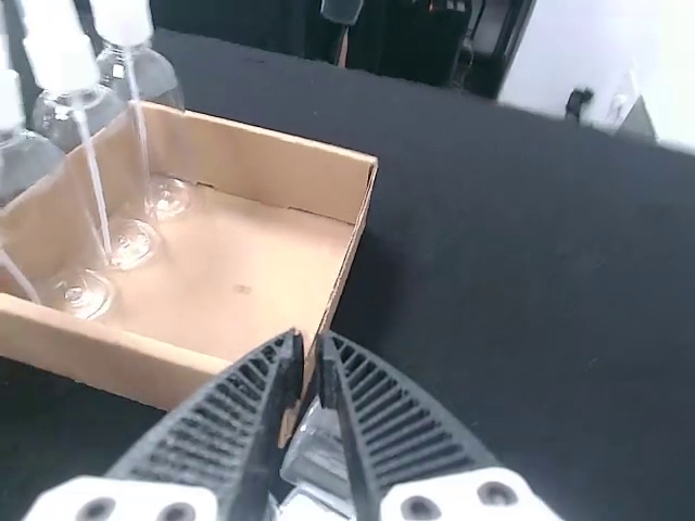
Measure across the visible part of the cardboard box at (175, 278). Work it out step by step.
Physical size ≈ 15.3 cm
Edge pixels: (135, 400), (228, 122)
Size in pixels = sqrt((228 - 135)^2 + (400 - 122)^2) = 293 px
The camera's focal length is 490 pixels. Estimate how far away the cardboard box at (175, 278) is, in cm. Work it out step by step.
Distance from the camera = focal length * physical size / size in pixels = 490 * 15.3 / 293 = 25.6 cm
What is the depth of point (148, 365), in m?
0.187
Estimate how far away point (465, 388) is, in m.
0.240
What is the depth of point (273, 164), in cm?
28.9
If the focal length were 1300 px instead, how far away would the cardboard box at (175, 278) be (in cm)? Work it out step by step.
Distance from the camera = focal length * physical size / size in pixels = 1300 * 15.3 / 293 = 67.9 cm
